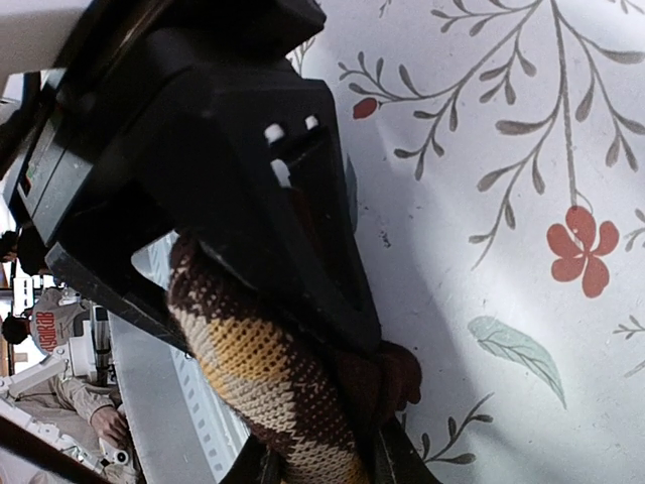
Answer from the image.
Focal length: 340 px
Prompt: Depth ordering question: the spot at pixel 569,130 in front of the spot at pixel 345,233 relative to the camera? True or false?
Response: true

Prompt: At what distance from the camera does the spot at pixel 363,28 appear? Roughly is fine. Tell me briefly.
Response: 4 in from the camera.

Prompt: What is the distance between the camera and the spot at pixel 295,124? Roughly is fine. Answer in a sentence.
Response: It's 3 in away.

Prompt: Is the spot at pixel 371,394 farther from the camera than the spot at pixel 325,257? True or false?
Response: false

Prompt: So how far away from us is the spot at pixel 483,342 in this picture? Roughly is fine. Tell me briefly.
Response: About 3 in from the camera.

